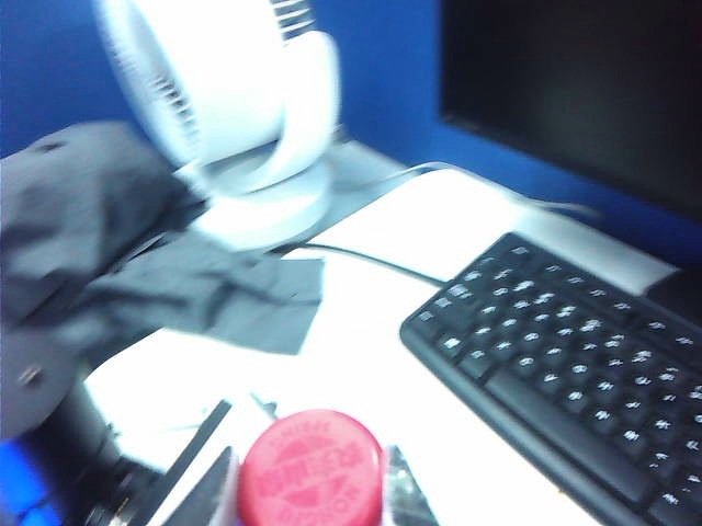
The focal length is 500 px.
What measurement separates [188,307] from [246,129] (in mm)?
185

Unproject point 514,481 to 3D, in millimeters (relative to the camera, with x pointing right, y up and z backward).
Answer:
(101, -141, -321)

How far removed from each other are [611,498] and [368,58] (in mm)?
554

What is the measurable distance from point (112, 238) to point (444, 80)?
0.31 m

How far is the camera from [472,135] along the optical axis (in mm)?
390

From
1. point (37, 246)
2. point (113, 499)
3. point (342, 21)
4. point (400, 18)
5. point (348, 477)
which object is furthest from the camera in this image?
point (342, 21)

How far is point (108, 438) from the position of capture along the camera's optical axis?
223 millimetres

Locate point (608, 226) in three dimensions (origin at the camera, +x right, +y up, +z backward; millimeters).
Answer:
(248, 35, -495)

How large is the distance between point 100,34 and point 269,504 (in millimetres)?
598

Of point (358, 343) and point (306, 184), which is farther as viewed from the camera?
point (306, 184)

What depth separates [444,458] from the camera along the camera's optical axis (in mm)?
334

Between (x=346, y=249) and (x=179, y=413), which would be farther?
(x=346, y=249)

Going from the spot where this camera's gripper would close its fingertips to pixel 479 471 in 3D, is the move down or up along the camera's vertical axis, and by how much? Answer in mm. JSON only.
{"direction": "down", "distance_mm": 100}

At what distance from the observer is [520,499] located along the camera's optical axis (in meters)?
0.31

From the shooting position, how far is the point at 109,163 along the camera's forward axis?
0.44 meters

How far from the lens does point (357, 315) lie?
1.406 ft

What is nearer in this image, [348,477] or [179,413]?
[348,477]

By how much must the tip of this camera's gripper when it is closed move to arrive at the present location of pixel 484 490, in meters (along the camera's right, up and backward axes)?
(0.089, -0.108, -0.222)

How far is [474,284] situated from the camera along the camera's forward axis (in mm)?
412

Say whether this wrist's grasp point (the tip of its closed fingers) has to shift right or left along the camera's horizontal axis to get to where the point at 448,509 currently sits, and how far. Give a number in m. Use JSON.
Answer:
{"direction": "right", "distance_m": 0.065}

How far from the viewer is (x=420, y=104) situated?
616 mm

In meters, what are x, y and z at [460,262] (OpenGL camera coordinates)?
(0.097, -0.001, -0.472)

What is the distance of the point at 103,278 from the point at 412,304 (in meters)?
0.26

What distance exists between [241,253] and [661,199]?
33.9cm

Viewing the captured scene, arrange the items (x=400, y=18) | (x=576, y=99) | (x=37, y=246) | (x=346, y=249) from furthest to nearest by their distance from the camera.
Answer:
(x=400, y=18), (x=346, y=249), (x=37, y=246), (x=576, y=99)

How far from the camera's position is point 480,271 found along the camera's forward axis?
1.380ft

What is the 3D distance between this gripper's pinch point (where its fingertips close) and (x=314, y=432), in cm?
0.6
